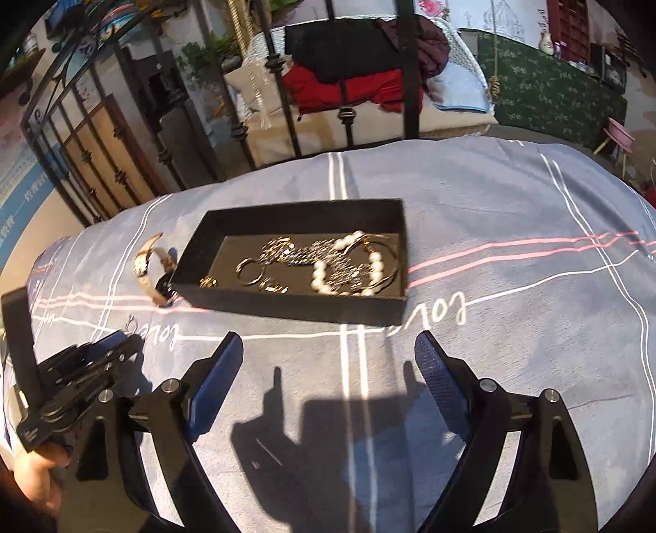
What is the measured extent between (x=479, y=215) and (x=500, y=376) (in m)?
0.151

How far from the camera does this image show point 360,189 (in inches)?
10.42

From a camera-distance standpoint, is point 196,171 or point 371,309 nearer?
point 371,309

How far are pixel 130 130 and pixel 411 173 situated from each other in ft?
2.302

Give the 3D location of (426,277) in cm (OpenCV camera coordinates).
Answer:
(7.9, 1.0, 18.9)

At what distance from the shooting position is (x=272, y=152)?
36.23 inches

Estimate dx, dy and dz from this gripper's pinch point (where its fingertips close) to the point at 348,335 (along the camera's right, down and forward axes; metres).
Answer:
(0.015, 0.015, 0.052)

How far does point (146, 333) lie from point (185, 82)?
6.168 feet

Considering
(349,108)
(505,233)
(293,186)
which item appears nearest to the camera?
(505,233)

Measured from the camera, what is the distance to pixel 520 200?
8.45 inches

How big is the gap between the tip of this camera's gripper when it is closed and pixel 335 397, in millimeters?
58

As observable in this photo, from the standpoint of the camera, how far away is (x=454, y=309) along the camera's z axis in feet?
0.545

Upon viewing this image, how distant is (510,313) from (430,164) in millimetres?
197

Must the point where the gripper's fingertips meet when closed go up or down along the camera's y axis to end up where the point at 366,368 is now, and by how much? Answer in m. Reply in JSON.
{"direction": "down", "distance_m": 0.035}

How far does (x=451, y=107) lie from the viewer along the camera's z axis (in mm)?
723

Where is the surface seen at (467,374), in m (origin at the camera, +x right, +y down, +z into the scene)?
(0.052, 0.040, 0.077)

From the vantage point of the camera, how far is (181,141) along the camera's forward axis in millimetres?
899

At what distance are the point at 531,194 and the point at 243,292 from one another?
323 mm

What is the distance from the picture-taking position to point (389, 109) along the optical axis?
786 mm

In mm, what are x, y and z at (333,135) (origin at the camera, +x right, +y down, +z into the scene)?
(24, -487, 857)

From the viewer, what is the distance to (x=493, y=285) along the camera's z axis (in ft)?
0.538

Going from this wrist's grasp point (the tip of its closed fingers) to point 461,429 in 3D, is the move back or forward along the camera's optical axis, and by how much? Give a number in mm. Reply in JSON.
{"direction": "back", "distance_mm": 68}

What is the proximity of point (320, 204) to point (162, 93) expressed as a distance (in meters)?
1.140

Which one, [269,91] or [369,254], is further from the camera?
[269,91]

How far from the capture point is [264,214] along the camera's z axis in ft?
0.763

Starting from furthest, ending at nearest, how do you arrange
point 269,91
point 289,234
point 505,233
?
point 269,91 → point 289,234 → point 505,233

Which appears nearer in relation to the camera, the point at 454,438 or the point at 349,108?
the point at 454,438
